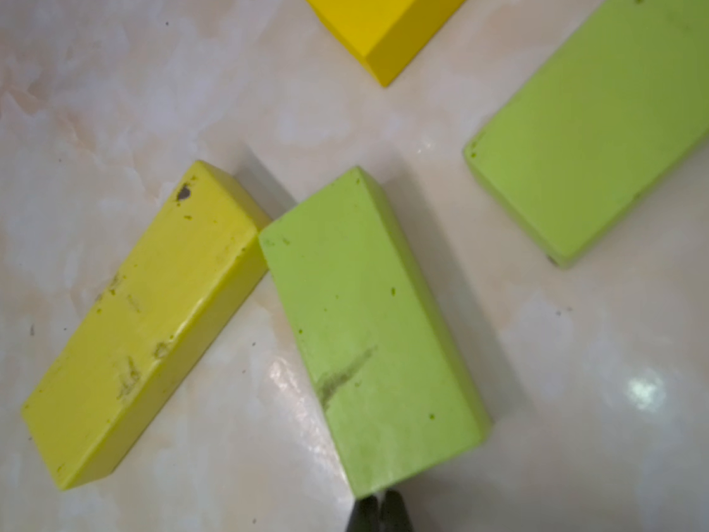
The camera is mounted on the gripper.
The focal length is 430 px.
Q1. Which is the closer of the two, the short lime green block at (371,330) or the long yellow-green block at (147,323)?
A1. the short lime green block

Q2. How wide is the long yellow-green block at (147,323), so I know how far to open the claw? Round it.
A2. 3 cm

